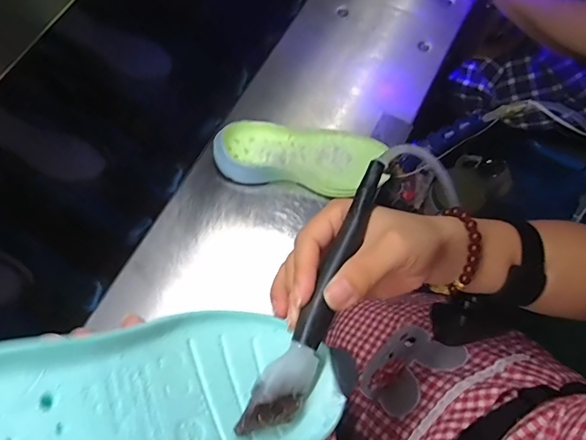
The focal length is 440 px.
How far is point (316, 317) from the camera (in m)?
0.236
